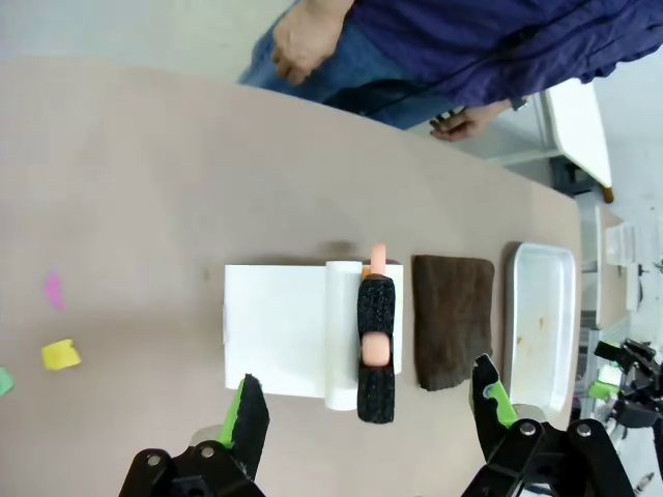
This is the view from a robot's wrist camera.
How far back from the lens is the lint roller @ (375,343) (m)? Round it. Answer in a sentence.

The z-distance from the camera to the lint roller @ (375,343) is 0.20 m.

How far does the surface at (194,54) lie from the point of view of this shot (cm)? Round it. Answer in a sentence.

The surface at (194,54) appears at a camera distance of 104 cm.

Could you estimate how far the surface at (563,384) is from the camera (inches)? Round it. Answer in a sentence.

The depth of the surface at (563,384) is 28 in.

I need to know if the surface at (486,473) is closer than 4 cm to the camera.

no

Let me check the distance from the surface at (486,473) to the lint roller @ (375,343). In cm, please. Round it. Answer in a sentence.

A straight line from the surface at (486,473) to the lint roller @ (375,343) would be 13 cm long.

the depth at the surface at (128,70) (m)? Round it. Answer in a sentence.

The z-distance from the camera to the surface at (128,70) is 0.25 m.

